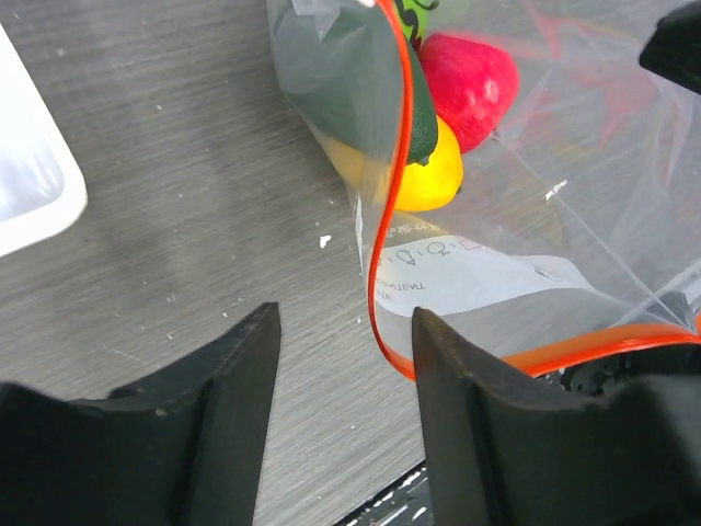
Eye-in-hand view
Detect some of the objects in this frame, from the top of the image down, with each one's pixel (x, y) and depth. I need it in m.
1. red toy fruit: [472, 84]; 0.261 m
2. yellow toy fruit: [432, 185]; 0.244 m

